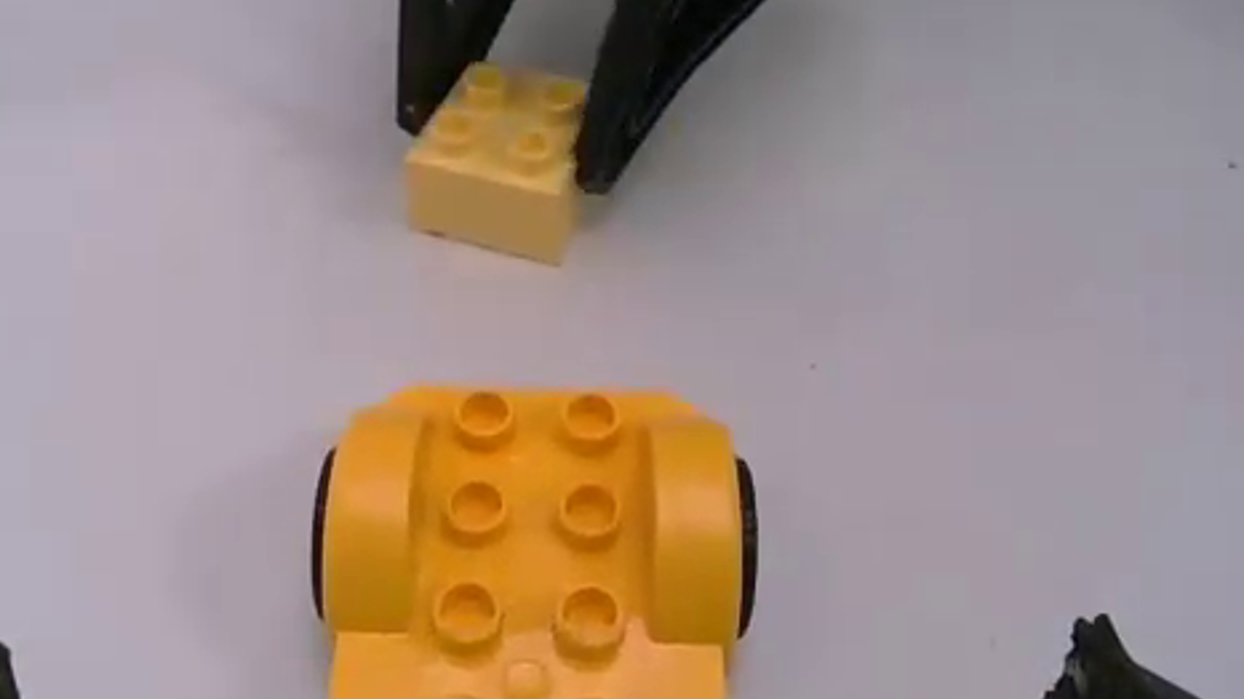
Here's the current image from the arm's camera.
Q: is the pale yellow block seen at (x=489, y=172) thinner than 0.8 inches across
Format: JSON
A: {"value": false}
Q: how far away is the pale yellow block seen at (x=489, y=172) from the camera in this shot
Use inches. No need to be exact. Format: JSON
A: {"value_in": 8}
